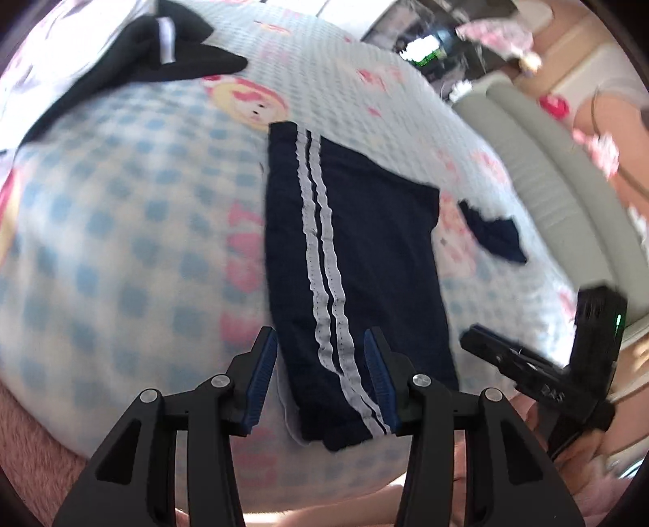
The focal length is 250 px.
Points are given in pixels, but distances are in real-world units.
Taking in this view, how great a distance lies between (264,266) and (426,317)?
0.471ft

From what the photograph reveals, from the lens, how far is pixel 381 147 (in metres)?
0.353

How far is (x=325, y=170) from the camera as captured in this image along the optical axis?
0.220 m

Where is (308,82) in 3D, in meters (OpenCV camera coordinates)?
(-0.019, -0.343, 0.365)

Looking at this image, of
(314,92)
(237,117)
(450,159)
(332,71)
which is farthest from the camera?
(450,159)

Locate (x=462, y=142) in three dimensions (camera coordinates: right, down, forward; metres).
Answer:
(0.488, -0.428, 0.663)

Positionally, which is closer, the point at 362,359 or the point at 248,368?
the point at 248,368

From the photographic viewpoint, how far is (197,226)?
134mm

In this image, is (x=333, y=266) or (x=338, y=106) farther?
(x=338, y=106)

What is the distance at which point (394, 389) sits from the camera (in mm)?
73

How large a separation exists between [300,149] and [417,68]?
2.179 m

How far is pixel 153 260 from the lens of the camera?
0.355 feet

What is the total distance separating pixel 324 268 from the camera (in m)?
0.168

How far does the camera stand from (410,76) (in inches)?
31.52

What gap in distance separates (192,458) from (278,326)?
0.320 feet

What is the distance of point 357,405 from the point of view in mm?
130

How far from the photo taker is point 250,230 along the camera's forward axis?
0.157 metres

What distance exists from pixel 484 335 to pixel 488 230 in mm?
367

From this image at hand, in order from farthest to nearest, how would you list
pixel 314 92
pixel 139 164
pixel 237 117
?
1. pixel 314 92
2. pixel 237 117
3. pixel 139 164

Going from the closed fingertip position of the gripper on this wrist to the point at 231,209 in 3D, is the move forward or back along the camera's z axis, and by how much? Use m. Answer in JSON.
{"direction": "forward", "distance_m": 0.025}

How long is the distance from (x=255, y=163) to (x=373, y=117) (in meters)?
0.348

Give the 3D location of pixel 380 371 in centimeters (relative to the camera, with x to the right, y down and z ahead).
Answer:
(2.3, 3.8, 8.6)

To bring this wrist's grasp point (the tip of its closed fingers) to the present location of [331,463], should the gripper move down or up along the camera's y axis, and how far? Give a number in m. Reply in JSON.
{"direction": "down", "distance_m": 0.087}

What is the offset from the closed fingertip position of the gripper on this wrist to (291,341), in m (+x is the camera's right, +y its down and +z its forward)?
(-0.015, 0.006, 0.006)

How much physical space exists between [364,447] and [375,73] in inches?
38.88

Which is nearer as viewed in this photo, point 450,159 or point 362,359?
point 362,359

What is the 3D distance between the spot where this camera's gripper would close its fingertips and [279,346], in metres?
0.024
